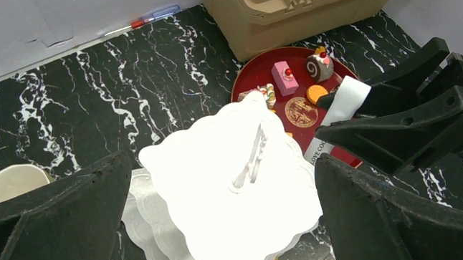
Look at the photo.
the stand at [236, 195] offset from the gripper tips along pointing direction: 55 millimetres
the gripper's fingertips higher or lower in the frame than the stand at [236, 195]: higher
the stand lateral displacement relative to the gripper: right by 12 millimetres
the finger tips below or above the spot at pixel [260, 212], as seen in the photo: above
